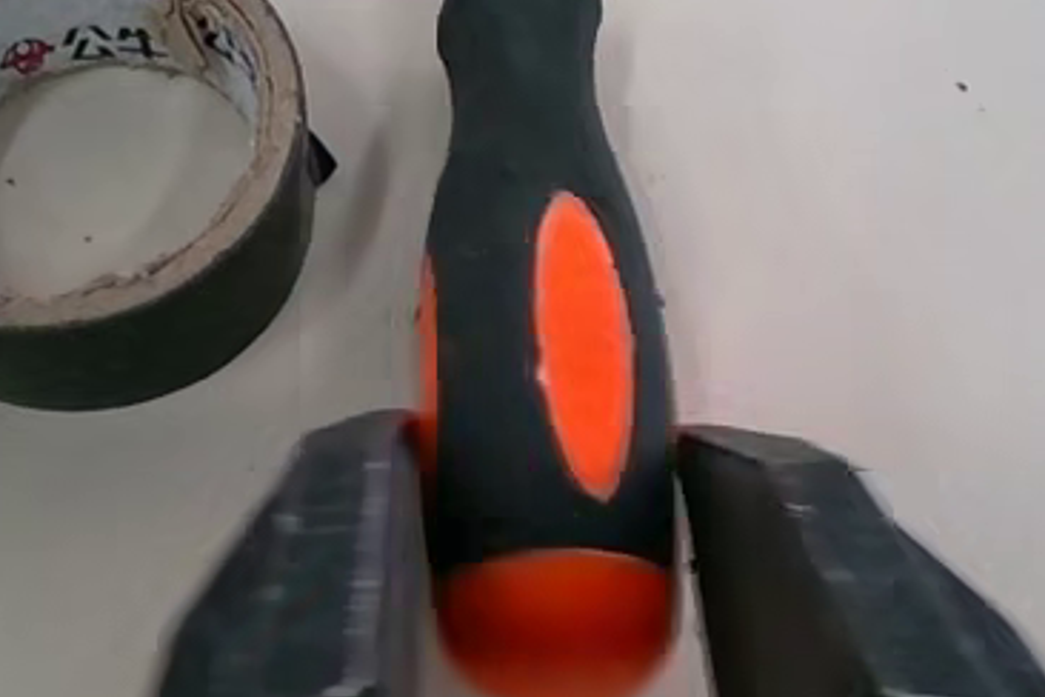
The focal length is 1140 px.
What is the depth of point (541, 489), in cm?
9.8
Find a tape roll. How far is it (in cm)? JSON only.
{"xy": [61, 161], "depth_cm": 13.4}
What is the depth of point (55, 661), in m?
0.111
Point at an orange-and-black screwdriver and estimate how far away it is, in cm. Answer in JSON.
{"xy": [535, 358], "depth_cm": 10.3}
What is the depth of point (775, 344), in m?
0.129
